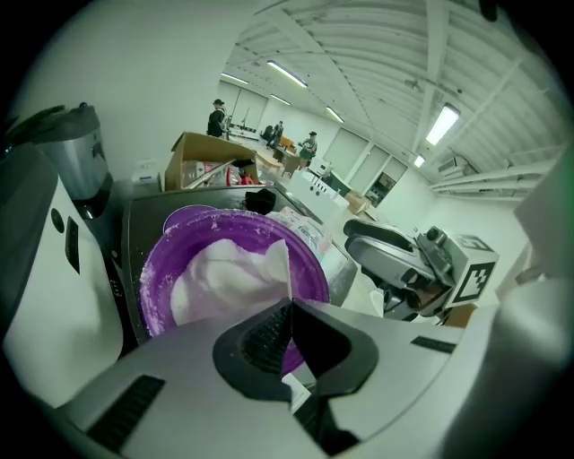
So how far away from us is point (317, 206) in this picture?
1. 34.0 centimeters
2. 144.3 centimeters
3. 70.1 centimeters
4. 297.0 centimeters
4
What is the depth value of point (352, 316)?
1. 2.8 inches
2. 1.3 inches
1
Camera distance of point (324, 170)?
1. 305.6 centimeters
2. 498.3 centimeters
2
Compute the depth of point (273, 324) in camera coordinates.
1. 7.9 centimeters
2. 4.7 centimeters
1
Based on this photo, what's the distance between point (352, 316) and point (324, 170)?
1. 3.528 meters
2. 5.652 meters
2
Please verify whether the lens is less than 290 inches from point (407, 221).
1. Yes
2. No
1
